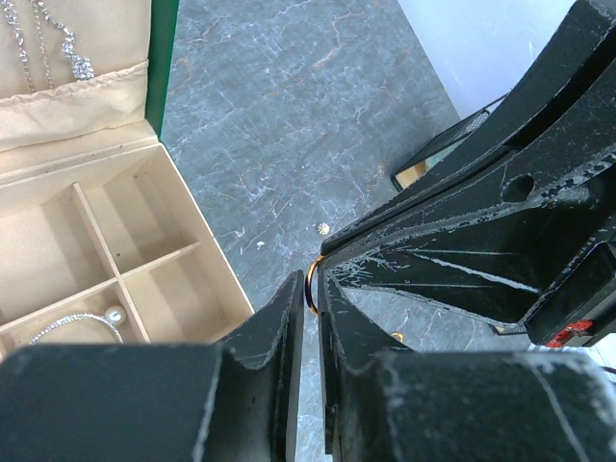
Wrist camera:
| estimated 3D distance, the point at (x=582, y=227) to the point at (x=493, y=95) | 68.2 centimetres |
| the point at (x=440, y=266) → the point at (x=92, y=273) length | 27.5 centimetres |
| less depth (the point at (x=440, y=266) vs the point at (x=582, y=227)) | the point at (x=582, y=227) |
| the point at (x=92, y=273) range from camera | 30.0 centimetres |
